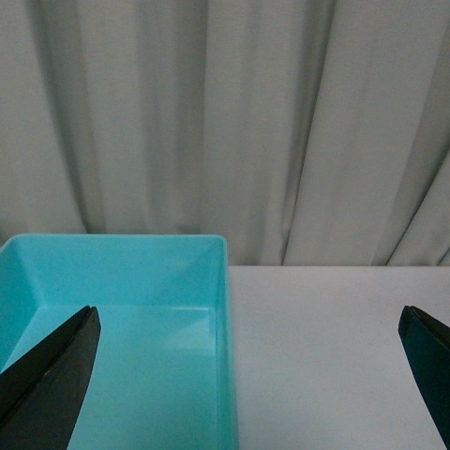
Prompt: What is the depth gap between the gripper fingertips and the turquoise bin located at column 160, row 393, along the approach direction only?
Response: Roughly 158 millimeters ahead of the tips.

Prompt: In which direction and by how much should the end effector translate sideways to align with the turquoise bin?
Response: I'd say 56 millimeters to the left.

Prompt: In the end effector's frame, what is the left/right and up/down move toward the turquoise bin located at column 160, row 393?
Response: Move the gripper 56 millimeters to the left and 249 millimeters down.

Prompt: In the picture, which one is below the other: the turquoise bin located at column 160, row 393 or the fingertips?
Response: The turquoise bin located at column 160, row 393 appears below the fingertips in the picture.

